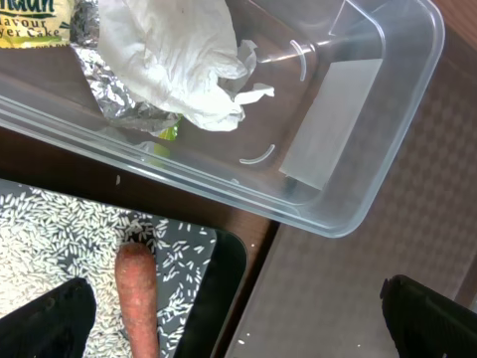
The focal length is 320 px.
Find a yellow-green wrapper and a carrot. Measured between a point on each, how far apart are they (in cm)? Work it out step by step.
Yellow-green wrapper: at (9, 24), depth ≈ 17.1 cm
Carrot: at (135, 264), depth ≈ 21.1 cm
Gap in the image plane ≈ 14.9 cm
Depth gap = 21.1 - 17.1 = 4.0 cm
Distance = sqrt(gap in the image plane^2 + depth gap^2) = sqrt(14.9^2 + 4.0^2) = 15.4 cm
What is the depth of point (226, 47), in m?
0.153
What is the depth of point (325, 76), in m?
0.247
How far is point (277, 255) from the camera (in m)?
0.283
